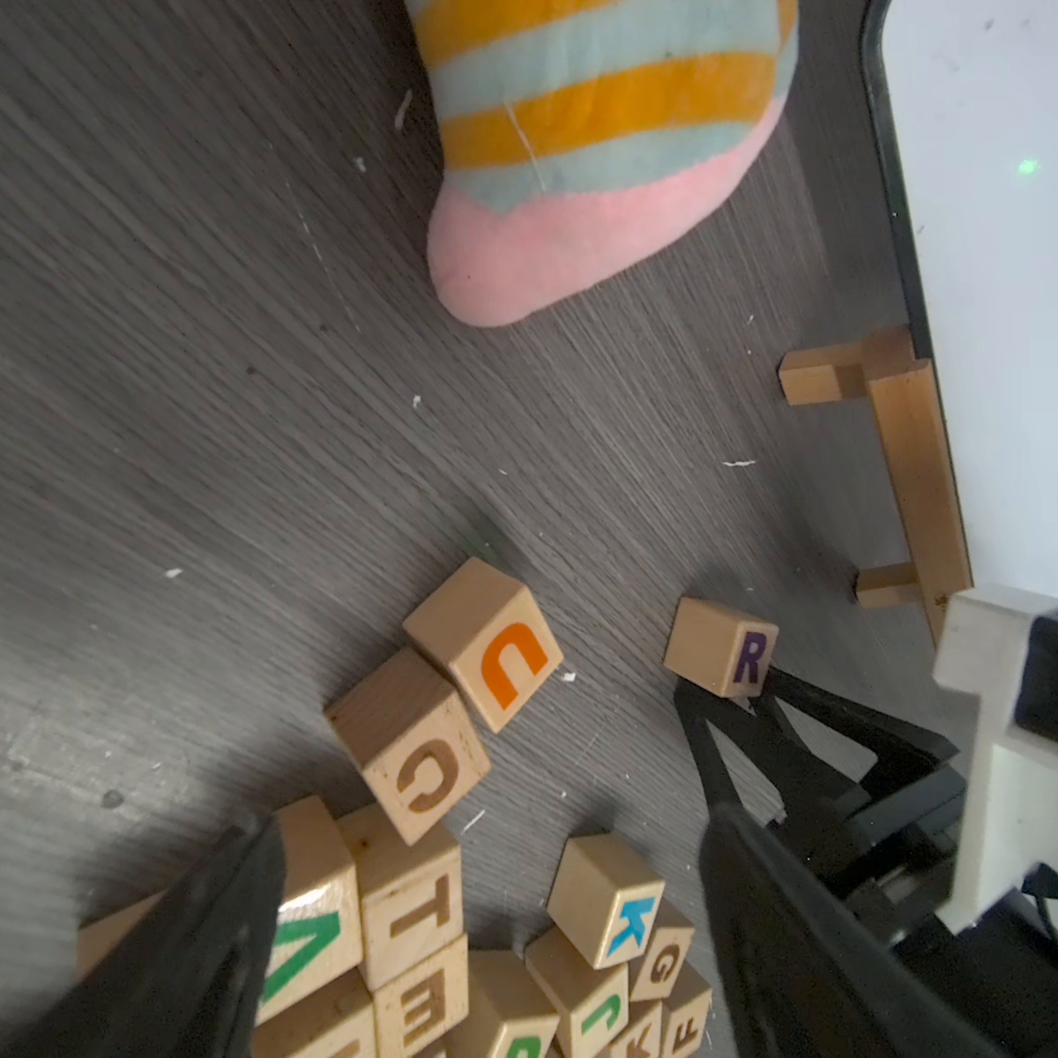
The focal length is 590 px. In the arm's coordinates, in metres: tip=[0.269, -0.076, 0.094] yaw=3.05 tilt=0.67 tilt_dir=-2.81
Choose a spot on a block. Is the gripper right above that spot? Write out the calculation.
Block: at (480, 629)
Going straight down, the gripper lands at: (304, 658)
Gap right in the image: about 0.037 m
Gap up in the image: about 0.008 m
Image right, in the arm's axes = (cos(yaw), sin(yaw)) = (cos(3.05), sin(3.05)) = (-0.996, 0.091)
Image up, in the arm's axes = (-sin(yaw), cos(yaw)) = (-0.091, -0.996)
Move = gap right * image right + gap up * image up = 0.037 * (-0.996, 0.091) + 0.008 * (-0.091, -0.996) = (-0.038, -0.005) m
Target = tip + move = (0.269, -0.076) + (-0.038, -0.005) = (0.231, -0.081) m
Length of the move = sqrt((-0.038)^2 + (-0.005)^2) = 0.038 m
Lined up (within 0.02 m)? 0.038 >= 0.02, so no
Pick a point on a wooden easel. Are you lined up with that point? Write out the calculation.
Wooden easel: at (874, 368)
Going straight down, the gripper lands at: (304, 658)
Gap right in the image: about 0.203 m
Gap up in the image: about 0.071 m
Image right, in the arm's axes = (cos(yaw), sin(yaw)) = (cos(3.05), sin(3.05)) = (-0.996, 0.091)
Image up, in the arm's axes = (-sin(yaw), cos(yaw)) = (-0.091, -0.996)
Move = gap right * image right + gap up * image up = 0.203 * (-0.996, 0.091) + 0.071 * (-0.091, -0.996) = (-0.209, -0.052) m
Target = tip + move = (0.269, -0.076) + (-0.209, -0.052) = (0.060, -0.128) m
Length of the move = sqrt((-0.209)^2 + (-0.052)^2) = 0.215 m
Lined up (within 0.02 m)? 0.215 >= 0.02, so no
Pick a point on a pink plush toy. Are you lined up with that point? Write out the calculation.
Pink plush toy: at (609, 108)
Going straight down, the gripper lands at: (304, 658)
Gap right in the image: about 0.038 m
Gap up in the image: about 0.112 m
Image right, in the arm's axes = (cos(yaw), sin(yaw)) = (cos(3.05), sin(3.05)) = (-0.996, 0.091)
Image up, in the arm's axes = (-sin(yaw), cos(yaw)) = (-0.091, -0.996)
Move = gap right * image right + gap up * image up = 0.038 * (-0.996, 0.091) + 0.112 * (-0.091, -0.996) = (-0.048, -0.108) m
Target = tip + move = (0.269, -0.076) + (-0.048, -0.108) = (0.221, -0.184) m
Length of the move = sqrt((-0.048)^2 + (-0.108)^2) = 0.118 m
Lined up (within 0.02 m)? 0.118 >= 0.02, so no
